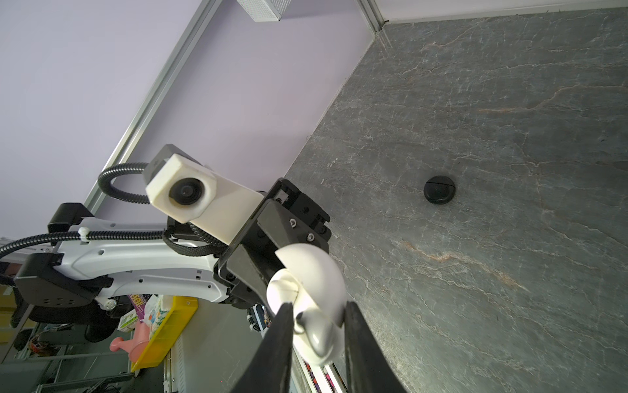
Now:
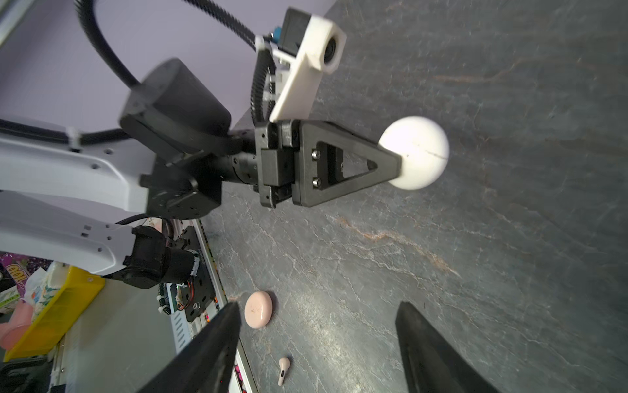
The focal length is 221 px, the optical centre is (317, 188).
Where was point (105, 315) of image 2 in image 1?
[202, 332]
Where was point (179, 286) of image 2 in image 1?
[264, 307]
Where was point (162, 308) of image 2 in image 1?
[252, 325]
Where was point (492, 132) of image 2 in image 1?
[542, 158]
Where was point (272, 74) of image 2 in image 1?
moved
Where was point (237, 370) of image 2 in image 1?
[328, 377]
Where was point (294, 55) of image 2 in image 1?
moved
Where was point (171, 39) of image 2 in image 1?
[243, 105]
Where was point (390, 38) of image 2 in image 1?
[428, 76]
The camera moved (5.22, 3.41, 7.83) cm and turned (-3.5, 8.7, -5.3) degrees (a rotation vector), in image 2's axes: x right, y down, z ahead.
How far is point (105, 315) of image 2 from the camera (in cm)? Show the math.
In image 1: (202, 332)
Lens distortion: small, but non-square pixels can throw off triangulation
Depth ≈ 57.2 cm
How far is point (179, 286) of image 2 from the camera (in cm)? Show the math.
In image 1: (264, 307)
Lens distortion: small, but non-square pixels can throw off triangulation
Depth ≈ 46.8 cm
